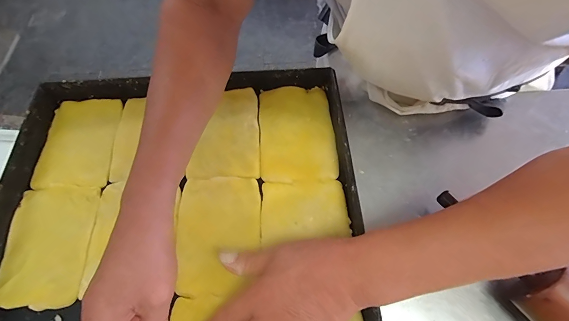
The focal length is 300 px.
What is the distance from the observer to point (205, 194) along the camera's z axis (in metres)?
0.364

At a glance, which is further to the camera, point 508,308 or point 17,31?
point 17,31

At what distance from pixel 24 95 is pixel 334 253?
74.39 inches

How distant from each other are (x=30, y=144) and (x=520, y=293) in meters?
0.566

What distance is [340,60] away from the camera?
456mm

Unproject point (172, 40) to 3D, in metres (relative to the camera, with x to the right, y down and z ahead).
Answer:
(-0.117, -0.124, 0.311)

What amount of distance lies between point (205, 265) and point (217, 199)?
0.076 meters

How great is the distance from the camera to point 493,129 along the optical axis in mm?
414

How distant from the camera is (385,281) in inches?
9.62

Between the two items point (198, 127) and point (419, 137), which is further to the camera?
point (419, 137)

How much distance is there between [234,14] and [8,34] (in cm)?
190.7

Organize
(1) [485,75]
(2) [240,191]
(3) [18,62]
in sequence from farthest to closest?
(3) [18,62] → (2) [240,191] → (1) [485,75]

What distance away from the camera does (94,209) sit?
1.183 feet

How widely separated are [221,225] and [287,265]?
0.346 feet

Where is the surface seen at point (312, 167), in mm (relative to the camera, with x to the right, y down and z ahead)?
(36, 9, 389)

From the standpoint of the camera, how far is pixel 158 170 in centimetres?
26.4

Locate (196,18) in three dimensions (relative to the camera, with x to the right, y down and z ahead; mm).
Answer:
(-92, -149, 314)

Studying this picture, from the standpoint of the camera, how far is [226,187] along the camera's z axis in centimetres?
37.1

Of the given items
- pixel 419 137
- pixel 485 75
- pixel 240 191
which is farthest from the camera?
pixel 419 137

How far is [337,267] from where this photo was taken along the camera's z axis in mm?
256

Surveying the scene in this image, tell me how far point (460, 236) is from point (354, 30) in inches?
7.70

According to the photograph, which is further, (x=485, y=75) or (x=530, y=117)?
(x=530, y=117)

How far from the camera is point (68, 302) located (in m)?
0.311
